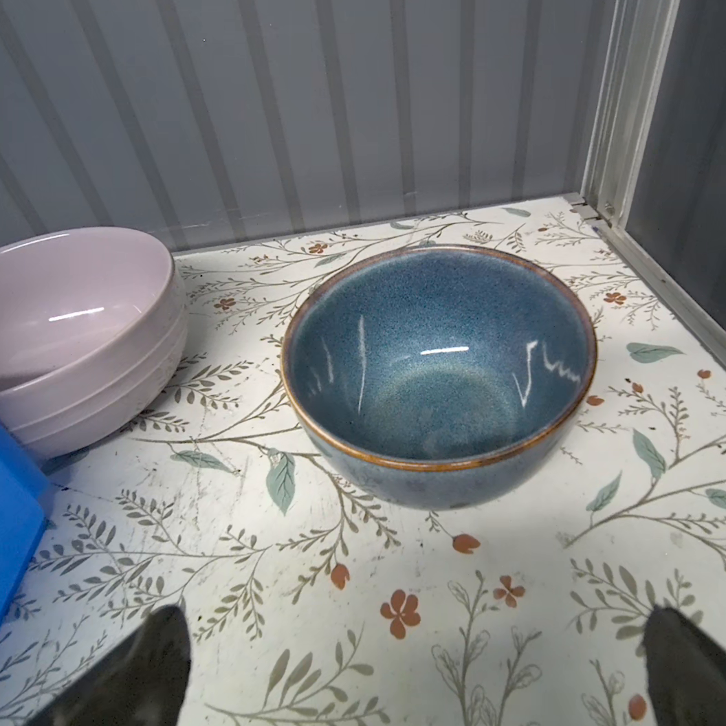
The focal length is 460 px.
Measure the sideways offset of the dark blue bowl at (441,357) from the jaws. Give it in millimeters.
16 millimetres right
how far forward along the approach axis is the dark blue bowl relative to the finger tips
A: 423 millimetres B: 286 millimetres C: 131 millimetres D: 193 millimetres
D
